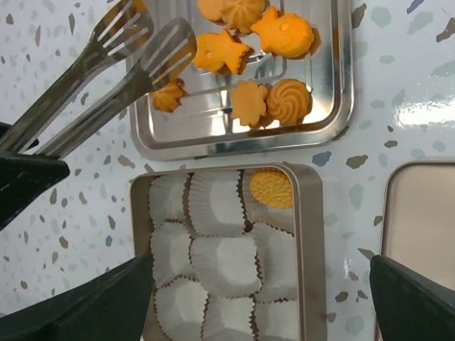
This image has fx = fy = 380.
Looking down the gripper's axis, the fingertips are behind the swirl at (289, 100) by 8.4 inches.
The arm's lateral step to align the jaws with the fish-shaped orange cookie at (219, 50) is 1.6 inches left.
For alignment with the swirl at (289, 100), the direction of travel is right.
